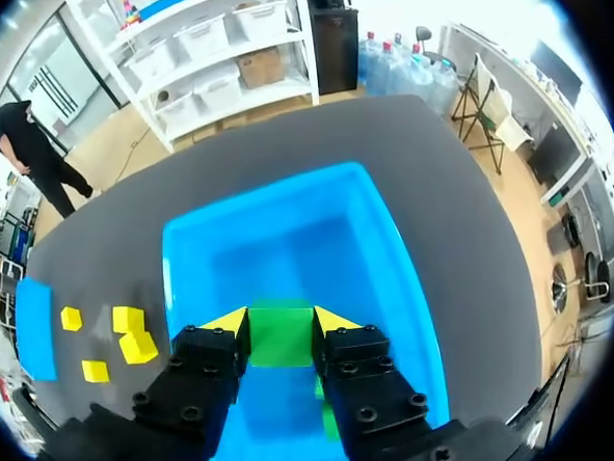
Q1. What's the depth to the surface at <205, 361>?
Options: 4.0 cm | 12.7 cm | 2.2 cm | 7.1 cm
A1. 7.1 cm

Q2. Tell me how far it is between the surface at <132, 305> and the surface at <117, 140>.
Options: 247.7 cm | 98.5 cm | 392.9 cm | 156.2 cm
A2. 247.7 cm

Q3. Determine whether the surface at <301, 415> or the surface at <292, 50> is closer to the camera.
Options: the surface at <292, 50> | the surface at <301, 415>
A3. the surface at <301, 415>

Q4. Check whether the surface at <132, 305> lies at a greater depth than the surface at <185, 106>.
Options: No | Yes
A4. No

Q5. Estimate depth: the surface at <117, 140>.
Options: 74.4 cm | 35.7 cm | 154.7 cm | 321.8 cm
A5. 154.7 cm

